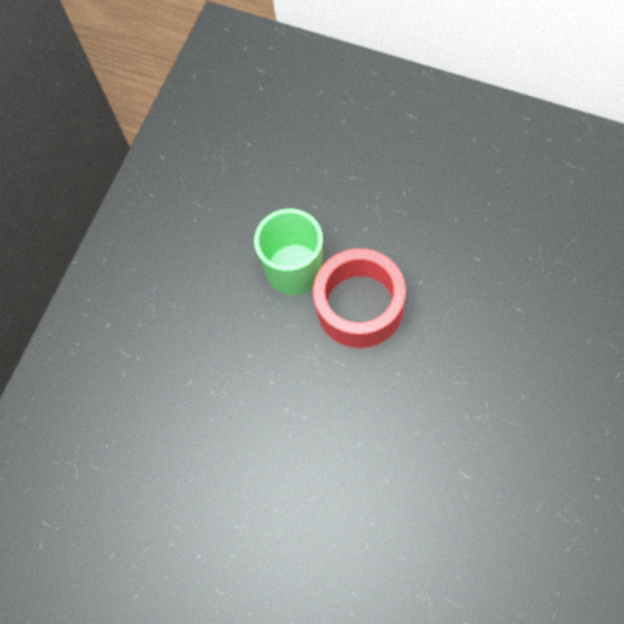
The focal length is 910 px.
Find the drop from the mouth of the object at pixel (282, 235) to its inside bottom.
About 7.5 cm

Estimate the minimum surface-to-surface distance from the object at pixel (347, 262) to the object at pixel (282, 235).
About 0.5 cm

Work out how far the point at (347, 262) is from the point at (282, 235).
About 8.5 cm

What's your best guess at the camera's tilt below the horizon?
About 68°

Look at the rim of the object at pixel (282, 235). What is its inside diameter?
About 6.5 cm

